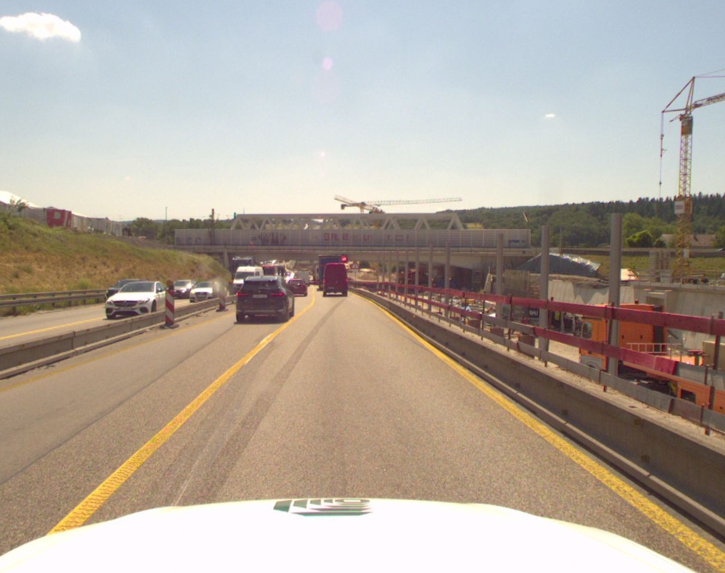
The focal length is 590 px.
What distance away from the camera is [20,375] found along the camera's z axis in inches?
351

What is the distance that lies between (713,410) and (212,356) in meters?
8.34

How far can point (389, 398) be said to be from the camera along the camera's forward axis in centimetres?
741

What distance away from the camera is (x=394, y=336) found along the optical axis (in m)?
15.0

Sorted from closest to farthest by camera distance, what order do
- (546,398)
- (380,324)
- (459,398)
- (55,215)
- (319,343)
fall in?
1. (546,398)
2. (459,398)
3. (319,343)
4. (380,324)
5. (55,215)

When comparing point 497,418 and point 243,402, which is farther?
point 243,402

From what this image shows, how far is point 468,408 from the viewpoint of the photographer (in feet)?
23.1

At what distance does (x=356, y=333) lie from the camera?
1586 centimetres

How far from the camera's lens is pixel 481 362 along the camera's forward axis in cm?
934

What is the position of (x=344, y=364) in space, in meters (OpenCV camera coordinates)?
(-0.36, 1.34, 10.33)

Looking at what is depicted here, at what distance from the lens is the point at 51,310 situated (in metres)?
27.5

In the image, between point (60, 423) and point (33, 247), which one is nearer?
point (60, 423)

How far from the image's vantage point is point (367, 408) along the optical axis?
6.80 meters

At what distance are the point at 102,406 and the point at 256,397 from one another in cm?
184

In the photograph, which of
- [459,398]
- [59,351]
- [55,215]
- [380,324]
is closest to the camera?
[459,398]

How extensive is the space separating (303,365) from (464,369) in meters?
2.72

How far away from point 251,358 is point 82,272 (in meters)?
40.3

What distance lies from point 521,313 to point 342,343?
34.9 metres

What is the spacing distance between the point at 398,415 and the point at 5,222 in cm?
4597

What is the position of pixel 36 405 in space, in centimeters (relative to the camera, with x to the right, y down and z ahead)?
(-395, 142, 680)

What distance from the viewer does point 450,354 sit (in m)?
11.4

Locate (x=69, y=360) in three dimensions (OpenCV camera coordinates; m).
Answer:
(-5.62, 1.39, 10.81)

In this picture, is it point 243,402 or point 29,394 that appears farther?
point 29,394
